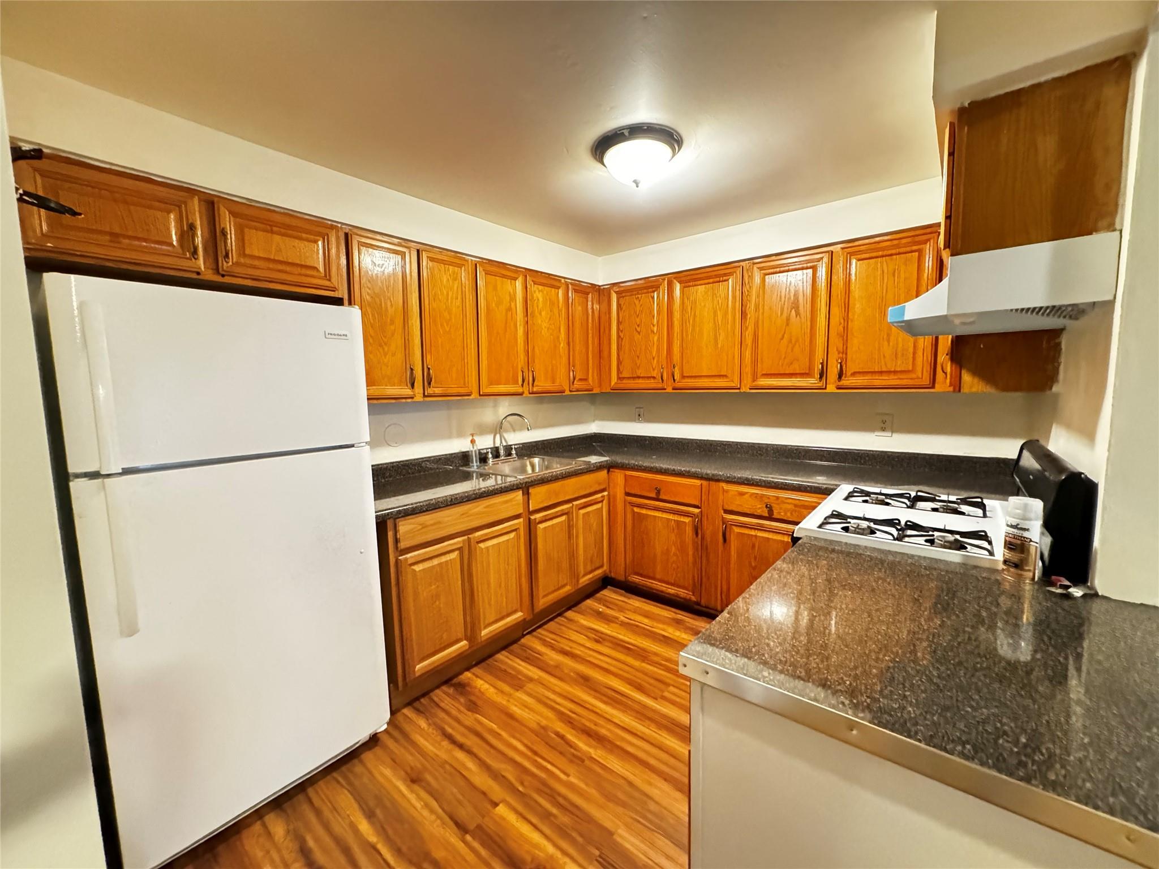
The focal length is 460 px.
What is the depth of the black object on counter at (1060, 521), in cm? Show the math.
Opposite edges: (1037, 440), (1079, 584)
Actual size ≈ 35.2 cm
Apparent size = √((1079 − 1037)² + (584 − 440)²) = 150 px
Depth = focal length × actual size / apparent size = 460 × 35.2 / 150 = 107.9 cm
